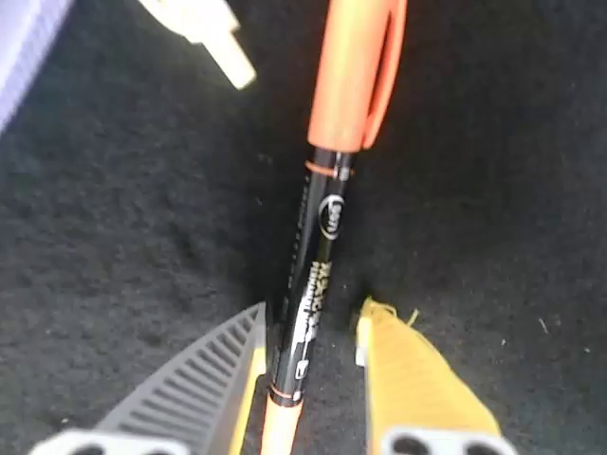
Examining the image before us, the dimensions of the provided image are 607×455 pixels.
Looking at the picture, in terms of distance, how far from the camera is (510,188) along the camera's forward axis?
116 mm

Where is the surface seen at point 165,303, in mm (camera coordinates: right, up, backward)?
(-40, -25, -135)

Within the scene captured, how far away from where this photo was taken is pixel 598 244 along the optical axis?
0.400 ft

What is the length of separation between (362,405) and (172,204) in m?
0.10

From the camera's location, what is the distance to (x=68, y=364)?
5.69 inches

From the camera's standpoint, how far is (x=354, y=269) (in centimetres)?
12.9

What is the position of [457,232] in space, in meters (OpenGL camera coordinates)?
(0.046, -0.003, -0.122)

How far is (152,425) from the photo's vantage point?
0.266ft

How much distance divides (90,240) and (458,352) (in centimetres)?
11.9

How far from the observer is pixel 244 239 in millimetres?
125

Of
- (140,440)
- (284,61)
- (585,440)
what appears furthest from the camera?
(585,440)

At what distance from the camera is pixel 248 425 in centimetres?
15.7

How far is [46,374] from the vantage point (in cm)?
14.7

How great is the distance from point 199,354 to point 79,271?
2.10 inches

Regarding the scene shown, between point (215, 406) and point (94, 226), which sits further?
point (94, 226)

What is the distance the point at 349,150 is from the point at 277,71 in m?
0.03

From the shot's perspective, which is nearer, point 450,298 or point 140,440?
point 140,440

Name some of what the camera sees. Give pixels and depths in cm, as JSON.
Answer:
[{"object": "pen", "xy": [327, 218], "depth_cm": 10.9}]
